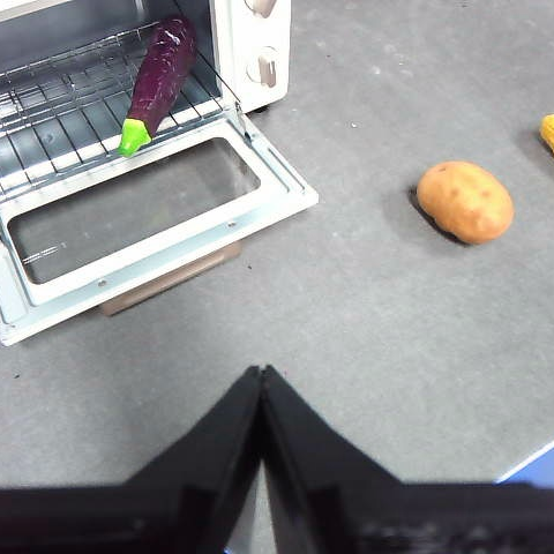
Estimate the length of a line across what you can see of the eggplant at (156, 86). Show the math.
Physical size ≈ 4.0 cm
Edges: (136, 79), (178, 95)
Size in the image = √((178 − 136)² + (95 − 79)²) = 45 px
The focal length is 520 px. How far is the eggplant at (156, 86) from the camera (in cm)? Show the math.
Depth = focal length × physical size / size in the image = 520 × 4.0 / 45 = 46.2 cm
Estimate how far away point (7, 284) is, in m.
0.43
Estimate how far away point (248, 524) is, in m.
0.10
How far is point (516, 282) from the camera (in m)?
0.48
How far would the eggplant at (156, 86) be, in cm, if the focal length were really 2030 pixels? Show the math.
Depth = focal length × physical size / size in the image = 2030 × 4.0 / 45 = 180.4 cm
